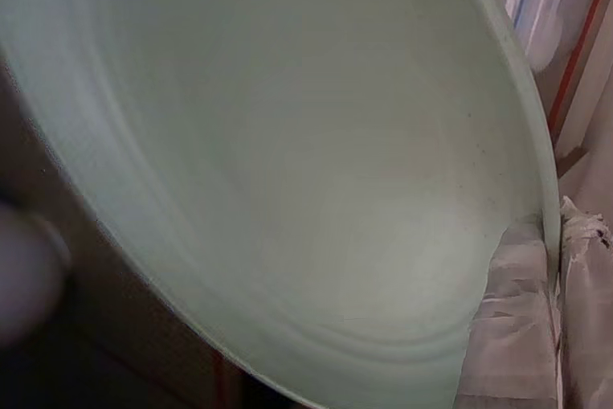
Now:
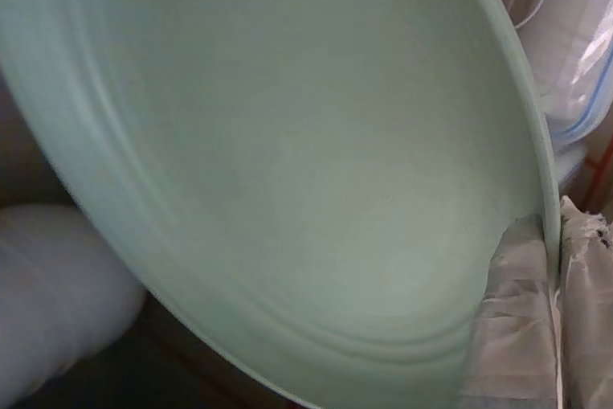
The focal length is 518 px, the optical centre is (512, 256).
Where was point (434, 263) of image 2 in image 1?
[299, 195]
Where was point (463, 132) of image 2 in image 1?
[298, 57]
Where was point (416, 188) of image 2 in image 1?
[273, 121]
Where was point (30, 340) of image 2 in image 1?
out of view
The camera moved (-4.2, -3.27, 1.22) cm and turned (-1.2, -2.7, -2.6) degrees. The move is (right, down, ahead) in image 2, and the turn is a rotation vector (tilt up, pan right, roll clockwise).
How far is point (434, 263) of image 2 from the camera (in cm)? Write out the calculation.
Same point in image 1: (299, 195)
Lens distortion: small
Corrected for the turn = (299, 195) rotated by (1.2, 2.7, 2.6) degrees = (330, 176)
Parallax in x = 330 - 434 = -104 px
Pixels from centre = 330 - 512 = -182 px
Depth = (focal length * move right - pixels from centre * move ahead) / parallax = (518 * (-4.2) - (-182) * 1.22) / (-104) = (-2175.6 - (-222.04)) / (-104) = -1953.56 / (-104) = 18.8 cm
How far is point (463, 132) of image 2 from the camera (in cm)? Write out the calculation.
Same point in image 1: (298, 57)
Lens distortion: small
Corrected for the turn = (298, 57) rotated by (1.2, 2.7, 2.6) degrees = (334, 39)
Parallax in x = 334 - 463 = -129 px
Pixels from centre = 334 - 512 = -178 px
Depth = (focal length * move right - pixels from centre * move ahead) / parallax = (518 * (-4.2) - (-178) * 1.22) / (-129) = (-2175.6 - (-217.16)) / (-129) = -1958.44 / (-129) = 15.2 cm
